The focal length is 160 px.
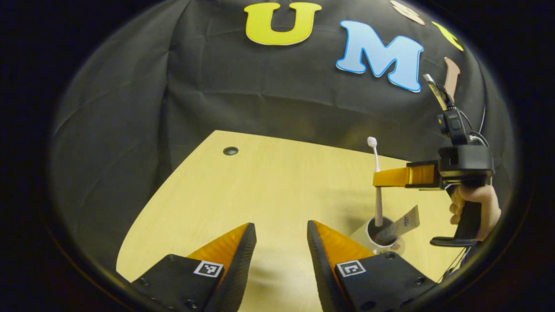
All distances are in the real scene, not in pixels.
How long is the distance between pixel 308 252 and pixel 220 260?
0.268 m

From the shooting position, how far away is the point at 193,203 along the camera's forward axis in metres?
0.352

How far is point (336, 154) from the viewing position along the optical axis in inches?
25.53

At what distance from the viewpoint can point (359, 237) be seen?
0.245 m

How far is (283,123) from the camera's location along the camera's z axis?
74.2 cm

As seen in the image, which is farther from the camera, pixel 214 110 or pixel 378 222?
pixel 214 110

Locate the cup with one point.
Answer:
(380, 234)

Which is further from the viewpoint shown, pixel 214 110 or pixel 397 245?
pixel 214 110

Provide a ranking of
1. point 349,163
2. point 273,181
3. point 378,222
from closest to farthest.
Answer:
point 378,222, point 273,181, point 349,163

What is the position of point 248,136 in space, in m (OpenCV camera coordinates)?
(-0.134, -0.103, 0.711)

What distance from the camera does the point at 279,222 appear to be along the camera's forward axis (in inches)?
13.33

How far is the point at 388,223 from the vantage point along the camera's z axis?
0.772 feet

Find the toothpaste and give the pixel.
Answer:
(400,223)

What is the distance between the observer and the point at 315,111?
687 millimetres

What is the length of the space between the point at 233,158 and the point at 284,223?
0.329m

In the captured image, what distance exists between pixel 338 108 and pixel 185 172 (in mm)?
704

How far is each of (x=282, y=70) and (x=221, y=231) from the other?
0.739m

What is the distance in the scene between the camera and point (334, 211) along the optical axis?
375 mm

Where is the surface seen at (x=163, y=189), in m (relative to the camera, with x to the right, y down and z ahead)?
(-0.349, 0.113, 0.367)
